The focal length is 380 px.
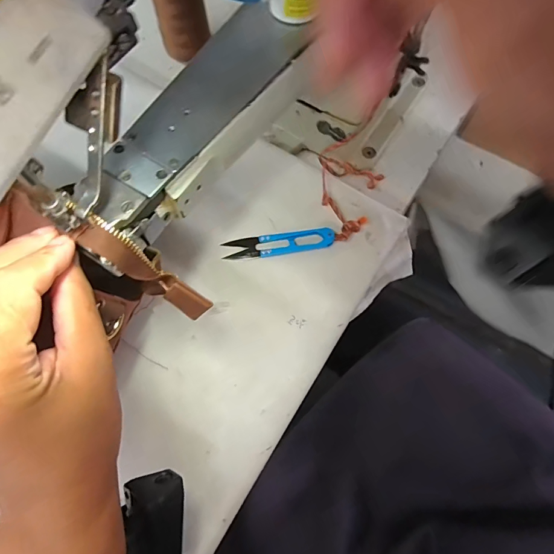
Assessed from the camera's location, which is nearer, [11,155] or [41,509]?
[11,155]

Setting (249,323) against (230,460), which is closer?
(230,460)

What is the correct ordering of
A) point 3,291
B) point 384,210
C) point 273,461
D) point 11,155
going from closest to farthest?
point 11,155 → point 3,291 → point 384,210 → point 273,461

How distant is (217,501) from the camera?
0.282 m

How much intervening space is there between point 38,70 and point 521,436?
47.2cm

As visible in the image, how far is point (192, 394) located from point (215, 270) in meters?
0.109

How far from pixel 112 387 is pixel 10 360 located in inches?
2.29

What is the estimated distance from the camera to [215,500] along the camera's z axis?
0.926ft

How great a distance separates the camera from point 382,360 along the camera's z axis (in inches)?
17.72

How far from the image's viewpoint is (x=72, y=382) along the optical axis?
16.9 cm

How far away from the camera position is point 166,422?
0.303 metres

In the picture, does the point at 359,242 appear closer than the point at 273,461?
Yes

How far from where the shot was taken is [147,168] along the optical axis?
0.729 ft

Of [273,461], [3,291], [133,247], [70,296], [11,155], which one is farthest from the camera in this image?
[273,461]

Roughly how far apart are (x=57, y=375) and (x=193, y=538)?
18.3 cm

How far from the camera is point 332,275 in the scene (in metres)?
0.339

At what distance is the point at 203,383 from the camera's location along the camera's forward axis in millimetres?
314

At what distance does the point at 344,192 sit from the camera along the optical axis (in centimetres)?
36.6

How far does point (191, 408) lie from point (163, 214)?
0.541 ft

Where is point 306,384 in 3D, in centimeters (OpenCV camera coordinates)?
(2.4, 8.9, 31.1)

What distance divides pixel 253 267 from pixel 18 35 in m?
0.258

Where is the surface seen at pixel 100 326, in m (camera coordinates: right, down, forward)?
(-0.092, 0.026, 0.196)

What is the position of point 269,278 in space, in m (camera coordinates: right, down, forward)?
(-0.007, 0.001, 0.340)
